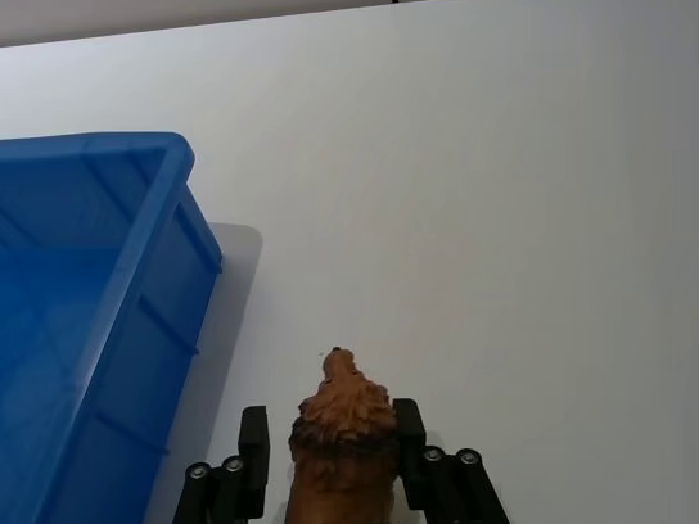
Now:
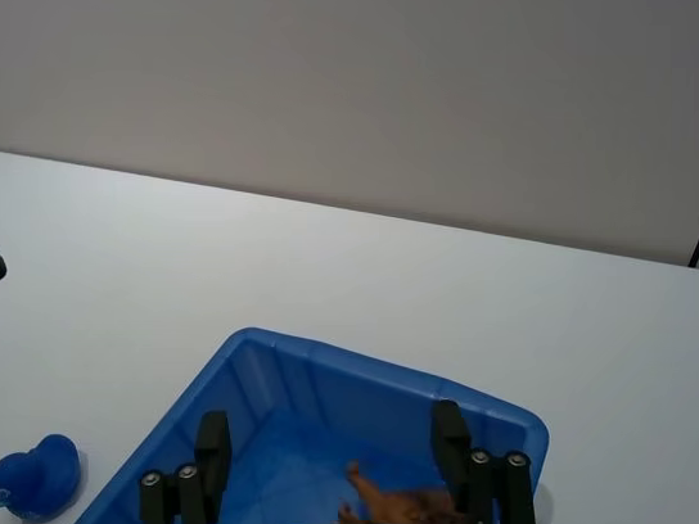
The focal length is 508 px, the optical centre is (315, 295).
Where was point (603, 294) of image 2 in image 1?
[311, 49]
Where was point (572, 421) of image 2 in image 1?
[280, 166]
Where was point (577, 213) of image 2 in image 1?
out of view
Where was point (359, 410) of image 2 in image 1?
[44, 208]
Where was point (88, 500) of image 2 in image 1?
out of view
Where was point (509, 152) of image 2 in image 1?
out of view
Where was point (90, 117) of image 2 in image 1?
out of view
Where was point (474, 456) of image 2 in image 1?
on the gripper
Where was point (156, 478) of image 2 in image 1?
on the gripper
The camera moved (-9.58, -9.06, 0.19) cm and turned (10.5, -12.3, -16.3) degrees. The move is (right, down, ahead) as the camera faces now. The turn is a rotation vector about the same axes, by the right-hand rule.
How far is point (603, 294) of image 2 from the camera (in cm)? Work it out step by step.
Match in image 1: (311, 49)
Lens distortion: small
With the camera's turn undone = (311, 49) rotated by (-10.5, 12.3, 16.3) degrees = (472, 172)
Shift in x = 472 - 603 = -131 px
Pixels from centre = 472 - 315 = 157 px
Depth = (focal length · move right - pixels from centre · move ahead) / shift = (508 · (-9.58) - 157 · 0.19) / (-131) = (-4866.64 - 29.83) / (-131) = -4896.47 / (-131) = 37.4 cm
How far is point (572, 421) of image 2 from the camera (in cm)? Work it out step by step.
Match in image 1: (280, 166)
Lens distortion: small
With the camera's turn undone = (280, 166) rotated by (-10.5, 12.3, 16.3) degrees = (412, 271)
Shift in x = 412 - 572 = -160 px
Pixels from centre = 412 - 315 = 97 px
Depth = (focal length · move right - pixels from centre · move ahead) / shift = (508 · (-9.58) - 97 · 0.19) / (-160) = (-4866.64 - 18.43) / (-160) = -4885.07 / (-160) = 30.5 cm
